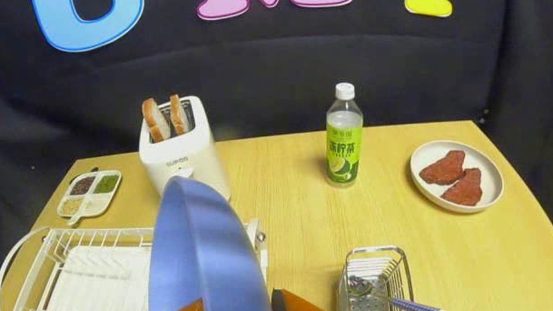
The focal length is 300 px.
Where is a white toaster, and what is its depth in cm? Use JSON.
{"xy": [182, 156], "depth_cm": 42.8}
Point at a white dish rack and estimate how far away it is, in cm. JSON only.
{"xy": [82, 302], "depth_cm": 38.6}
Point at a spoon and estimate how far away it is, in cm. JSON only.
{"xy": [360, 285], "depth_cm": 34.5}
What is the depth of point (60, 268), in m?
0.441
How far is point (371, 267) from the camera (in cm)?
33.0
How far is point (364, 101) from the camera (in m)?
0.721
